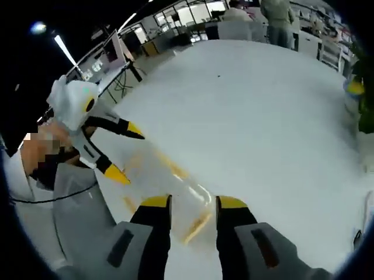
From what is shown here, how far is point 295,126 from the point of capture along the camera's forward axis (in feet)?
0.754

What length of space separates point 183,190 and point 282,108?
13.12 inches

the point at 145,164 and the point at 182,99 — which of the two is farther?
the point at 182,99

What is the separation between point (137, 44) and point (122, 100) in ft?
16.017

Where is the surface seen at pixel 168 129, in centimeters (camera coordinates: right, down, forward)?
(-6.5, -3.5, 35.1)

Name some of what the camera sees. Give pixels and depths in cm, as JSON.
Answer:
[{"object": "container", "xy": [178, 184], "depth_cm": 25.7}]

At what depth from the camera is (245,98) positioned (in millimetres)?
326

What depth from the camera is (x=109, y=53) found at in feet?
1.822

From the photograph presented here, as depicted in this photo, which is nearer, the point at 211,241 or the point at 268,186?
the point at 211,241

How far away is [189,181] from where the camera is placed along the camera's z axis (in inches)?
9.95

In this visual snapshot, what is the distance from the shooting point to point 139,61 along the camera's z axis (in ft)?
12.900

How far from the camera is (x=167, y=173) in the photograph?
0.912 ft

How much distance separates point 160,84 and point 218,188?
0.524 meters

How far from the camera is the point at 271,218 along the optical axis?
0.520ft

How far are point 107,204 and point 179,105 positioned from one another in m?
0.399

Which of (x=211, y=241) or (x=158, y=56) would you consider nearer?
(x=211, y=241)

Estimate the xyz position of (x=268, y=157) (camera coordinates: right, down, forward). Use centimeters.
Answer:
(16.2, 3.2, 22.3)

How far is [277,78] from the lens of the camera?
332mm
